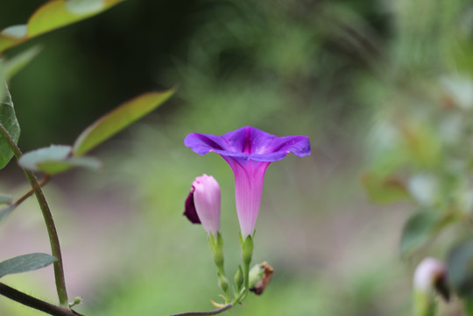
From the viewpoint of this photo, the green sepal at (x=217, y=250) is 38.0 centimetres away.
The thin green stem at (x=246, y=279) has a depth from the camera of 35.3 centimetres.
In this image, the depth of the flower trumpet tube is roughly 36.3 centimetres.
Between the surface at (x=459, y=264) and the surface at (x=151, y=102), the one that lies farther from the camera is the surface at (x=459, y=264).
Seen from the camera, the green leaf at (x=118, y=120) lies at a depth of 33.8 centimetres.
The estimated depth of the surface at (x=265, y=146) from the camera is 37.1 centimetres.
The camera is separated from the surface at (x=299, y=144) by 35.6 centimetres.
